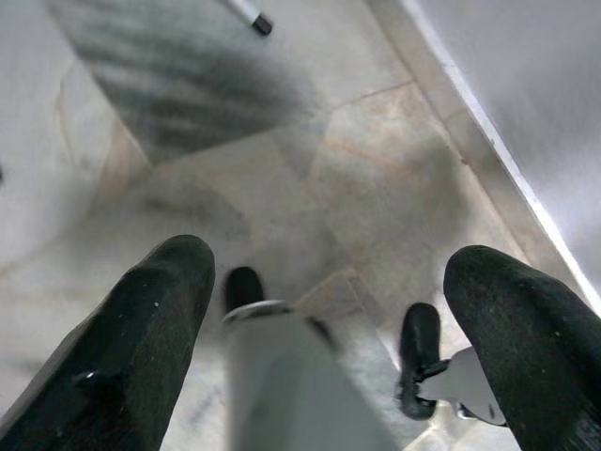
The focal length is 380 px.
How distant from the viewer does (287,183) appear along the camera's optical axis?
0.656 metres

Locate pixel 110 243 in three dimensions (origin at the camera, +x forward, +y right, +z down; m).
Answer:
(0.618, -0.319, 0.029)

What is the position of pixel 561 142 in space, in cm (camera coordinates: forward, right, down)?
(56.0, 37.5, -12.3)

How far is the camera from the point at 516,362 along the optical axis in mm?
72

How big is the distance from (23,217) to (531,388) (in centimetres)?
73.6

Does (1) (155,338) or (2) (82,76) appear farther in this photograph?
(2) (82,76)

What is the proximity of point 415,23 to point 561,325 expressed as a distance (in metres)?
0.712

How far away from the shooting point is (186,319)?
3.12 inches

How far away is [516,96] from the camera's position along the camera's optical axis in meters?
0.585

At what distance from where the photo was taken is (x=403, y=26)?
68.4cm

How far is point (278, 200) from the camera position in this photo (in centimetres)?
65.2

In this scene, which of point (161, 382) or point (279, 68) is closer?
point (161, 382)

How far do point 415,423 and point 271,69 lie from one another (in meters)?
0.659

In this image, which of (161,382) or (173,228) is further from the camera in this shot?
(173,228)

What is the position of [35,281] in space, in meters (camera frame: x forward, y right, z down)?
(0.604, -0.433, 0.088)

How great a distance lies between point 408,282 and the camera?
0.669 m

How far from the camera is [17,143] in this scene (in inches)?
24.31

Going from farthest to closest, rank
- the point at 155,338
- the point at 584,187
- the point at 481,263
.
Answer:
1. the point at 584,187
2. the point at 481,263
3. the point at 155,338

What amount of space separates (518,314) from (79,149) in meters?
0.705

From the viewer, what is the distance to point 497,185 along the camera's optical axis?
698mm

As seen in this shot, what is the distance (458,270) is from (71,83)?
72.9cm

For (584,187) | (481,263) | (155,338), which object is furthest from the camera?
(584,187)

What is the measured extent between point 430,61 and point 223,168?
0.413 metres
